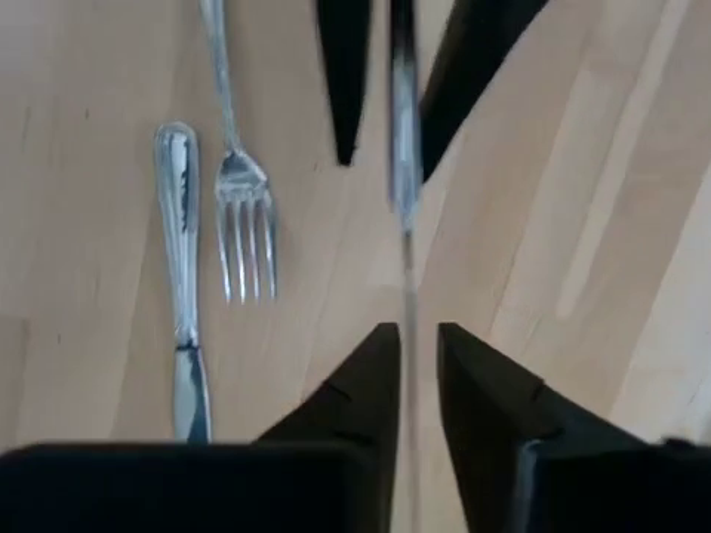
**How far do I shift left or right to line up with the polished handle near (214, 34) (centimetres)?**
It's 8.4 centimetres to the left.

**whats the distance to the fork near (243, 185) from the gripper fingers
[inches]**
It's 6.1 inches.

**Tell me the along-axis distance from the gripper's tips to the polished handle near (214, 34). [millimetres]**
143 millimetres.

